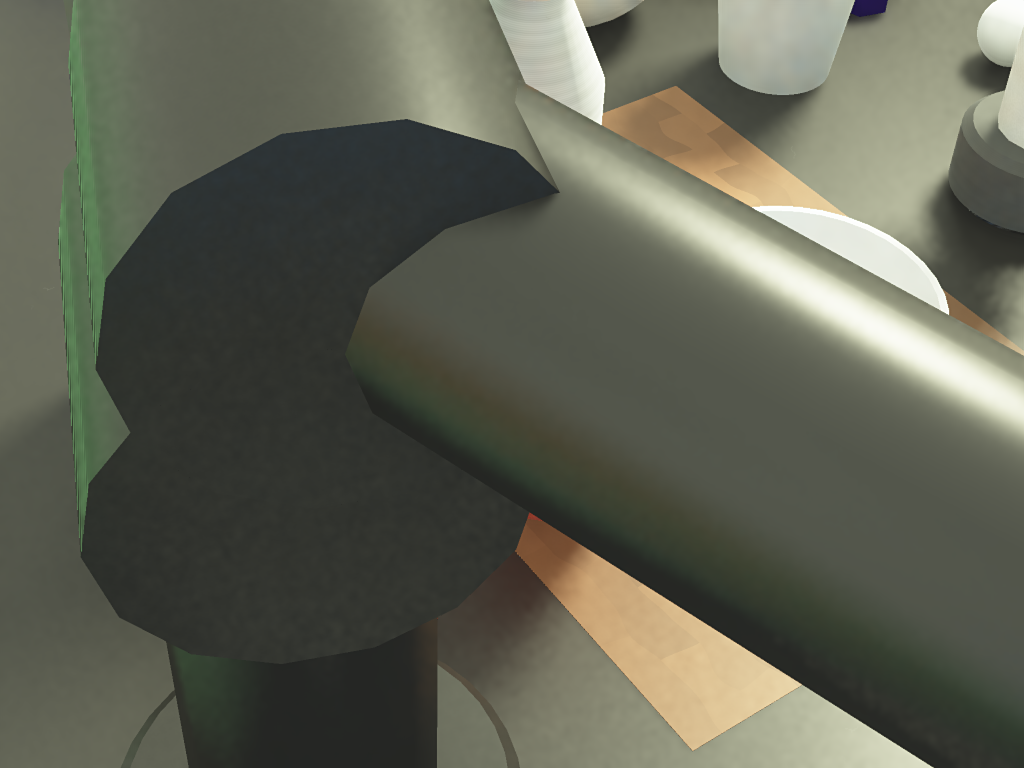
Operator: Depth-wise, the spot at (x=1021, y=18) or the spot at (x=649, y=644): which comes first?
Robot: The spot at (x=649, y=644)
Operator: Depth check: is the spot at (x=480, y=116) in front of the spot at (x=304, y=767) from the camera's point of view? (Y/N)
Robot: Y
Operator: What's the distance from my viewpoint to the spot at (x=947, y=402)?
Robot: 25.5 cm
Operator: The spot at (x=466, y=213) or the spot at (x=60, y=457): which one is nearer the camera?
Robot: The spot at (x=466, y=213)
Operator: From the spot at (x=466, y=213), how far is the spot at (x=947, y=402)?
Robot: 8.3 cm
